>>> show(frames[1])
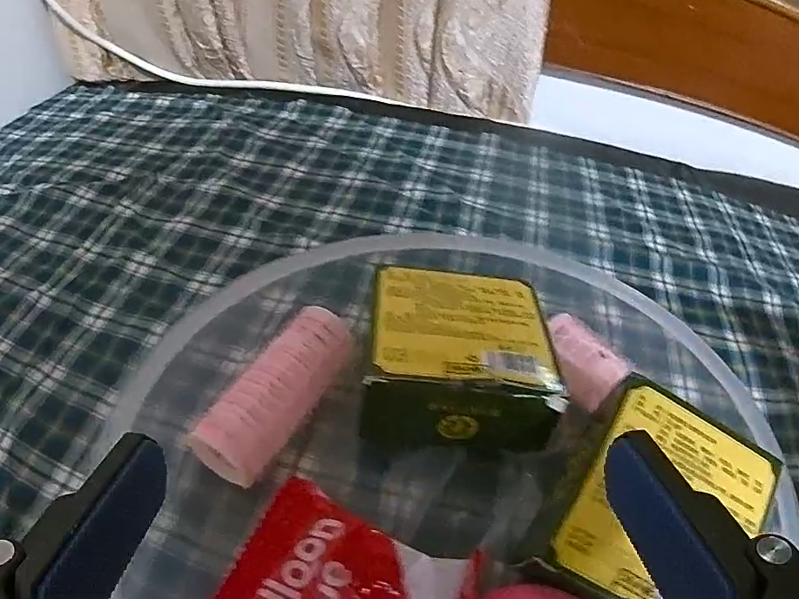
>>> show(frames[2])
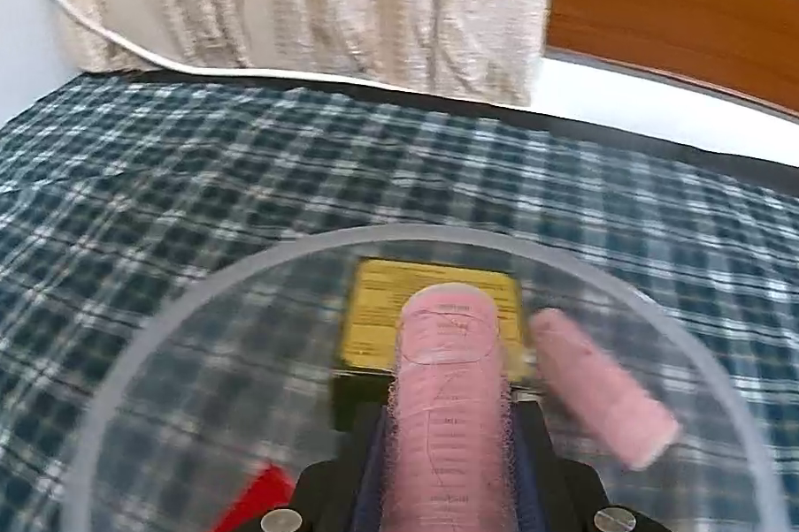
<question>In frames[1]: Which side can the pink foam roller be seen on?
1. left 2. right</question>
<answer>1.</answer>
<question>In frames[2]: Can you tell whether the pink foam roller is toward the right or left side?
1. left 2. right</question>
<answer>2.</answer>
